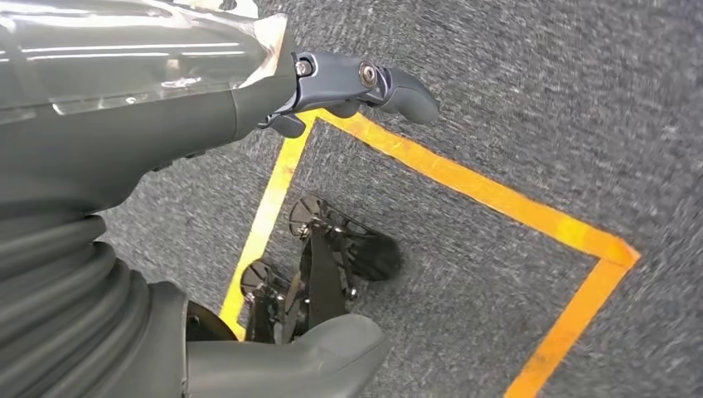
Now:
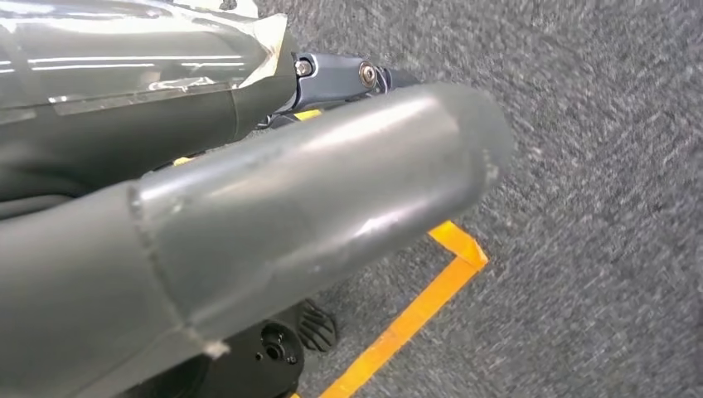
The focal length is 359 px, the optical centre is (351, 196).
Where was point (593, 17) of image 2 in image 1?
out of view
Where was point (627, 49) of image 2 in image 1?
out of view
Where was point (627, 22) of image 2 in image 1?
out of view
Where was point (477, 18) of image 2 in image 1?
out of view
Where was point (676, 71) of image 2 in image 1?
out of view
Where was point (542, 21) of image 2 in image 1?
out of view
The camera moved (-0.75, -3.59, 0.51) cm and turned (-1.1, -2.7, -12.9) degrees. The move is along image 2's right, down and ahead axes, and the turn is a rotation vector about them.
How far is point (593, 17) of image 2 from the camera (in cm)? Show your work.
In image 1: out of view, so can't triangulate
Depth ≈ 44.3 cm
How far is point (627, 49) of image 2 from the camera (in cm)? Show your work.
In image 1: out of view, so can't triangulate
Depth ≈ 43.7 cm
